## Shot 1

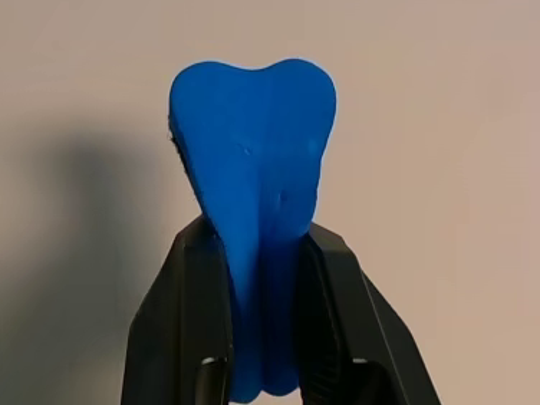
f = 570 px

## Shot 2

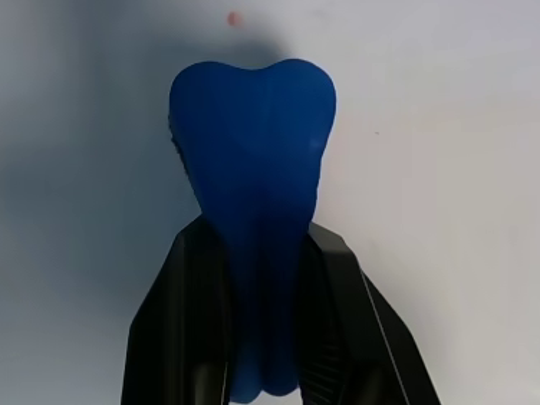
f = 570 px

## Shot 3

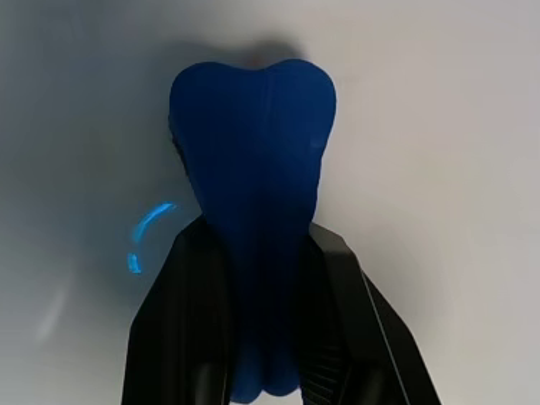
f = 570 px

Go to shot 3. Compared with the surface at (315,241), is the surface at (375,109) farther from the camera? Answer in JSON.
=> {"estimate": true}
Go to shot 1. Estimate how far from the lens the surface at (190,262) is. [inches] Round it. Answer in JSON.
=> {"estimate_in": 4}
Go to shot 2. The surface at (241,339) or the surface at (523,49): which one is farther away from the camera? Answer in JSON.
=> {"estimate": "surface at (523,49)"}
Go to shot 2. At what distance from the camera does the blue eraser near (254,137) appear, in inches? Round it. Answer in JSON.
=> {"estimate_in": 5}
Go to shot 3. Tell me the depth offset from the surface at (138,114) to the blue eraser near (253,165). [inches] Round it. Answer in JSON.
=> {"estimate_in": -1}
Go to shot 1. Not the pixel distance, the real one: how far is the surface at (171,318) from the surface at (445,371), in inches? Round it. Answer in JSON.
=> {"estimate_in": 6}
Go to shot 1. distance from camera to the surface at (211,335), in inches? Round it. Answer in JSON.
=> {"estimate_in": 4}
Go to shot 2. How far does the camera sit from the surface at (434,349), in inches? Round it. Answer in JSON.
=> {"estimate_in": 7}
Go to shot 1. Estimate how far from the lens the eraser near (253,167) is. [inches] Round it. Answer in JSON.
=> {"estimate_in": 5}
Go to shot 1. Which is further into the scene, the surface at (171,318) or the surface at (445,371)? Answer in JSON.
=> {"estimate": "surface at (445,371)"}
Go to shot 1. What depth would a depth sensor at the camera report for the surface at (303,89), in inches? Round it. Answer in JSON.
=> {"estimate_in": 5}
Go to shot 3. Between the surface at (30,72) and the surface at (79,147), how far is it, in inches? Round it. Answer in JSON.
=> {"estimate_in": 1}
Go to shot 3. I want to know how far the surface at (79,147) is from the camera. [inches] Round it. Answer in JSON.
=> {"estimate_in": 6}
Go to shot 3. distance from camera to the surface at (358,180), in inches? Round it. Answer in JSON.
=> {"estimate_in": 7}
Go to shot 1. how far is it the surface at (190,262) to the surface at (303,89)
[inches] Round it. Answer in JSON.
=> {"estimate_in": 2}
